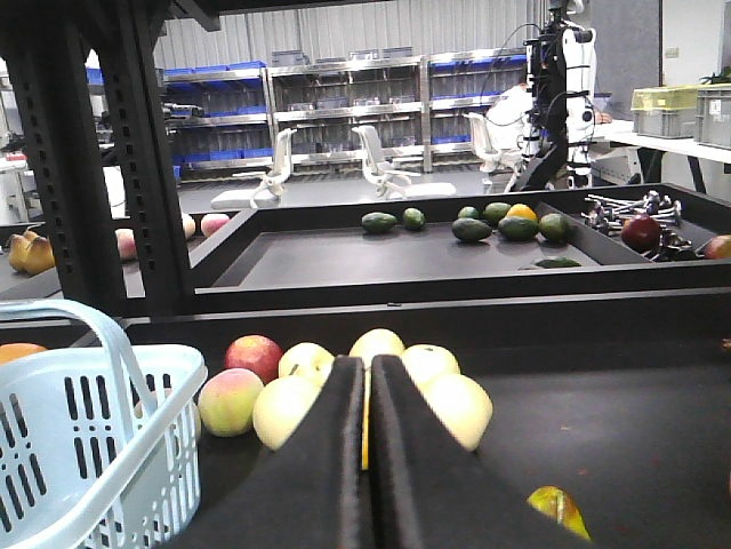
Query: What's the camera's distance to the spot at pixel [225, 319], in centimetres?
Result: 83.2 cm
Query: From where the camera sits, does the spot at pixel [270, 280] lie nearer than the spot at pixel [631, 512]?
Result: nope
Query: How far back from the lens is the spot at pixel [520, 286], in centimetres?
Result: 90.6 cm
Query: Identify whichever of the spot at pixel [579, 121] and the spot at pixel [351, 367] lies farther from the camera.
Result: the spot at pixel [579, 121]
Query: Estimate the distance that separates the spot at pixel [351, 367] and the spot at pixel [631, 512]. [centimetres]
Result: 49.0 cm
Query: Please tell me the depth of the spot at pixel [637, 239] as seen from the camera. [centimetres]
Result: 117.7 cm
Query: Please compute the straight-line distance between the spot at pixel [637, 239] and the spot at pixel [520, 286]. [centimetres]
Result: 42.5 cm
